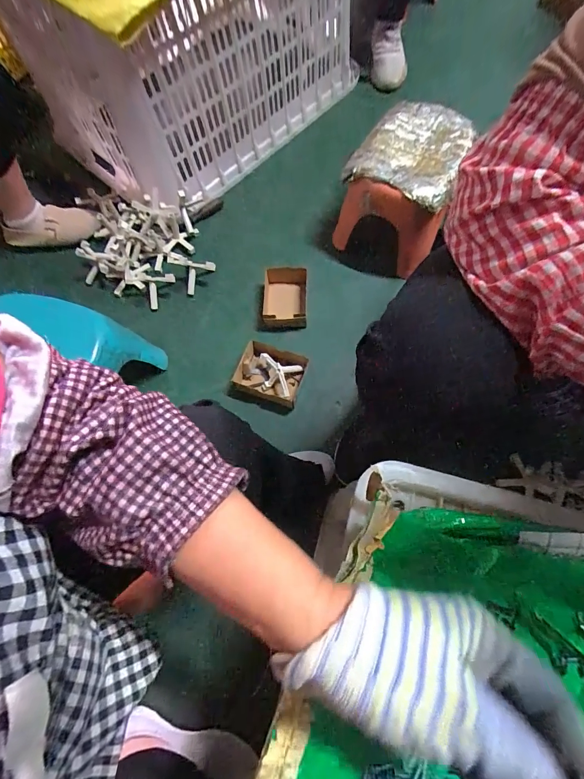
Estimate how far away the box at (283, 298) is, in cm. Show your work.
Edge pixels: (283, 267), (283, 329)
Real size ≈ 14.4 cm
Apparent size = 329 - 267 = 62 px
Focal length ≈ 360 px
Distance from the camera = focal length × real size / apparent size = 360 × 14.4 / 62 = 83.6 cm
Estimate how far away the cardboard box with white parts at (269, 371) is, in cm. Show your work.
Edge pixels: (237, 363), (300, 384)
Real size ≈ 14.0 cm
Apparent size = √((300 - 237)² + (384 - 363)²) = 66 px
Distance from the camera = focal length × real size / apparent size = 360 × 14.0 / 66 = 76.4 cm
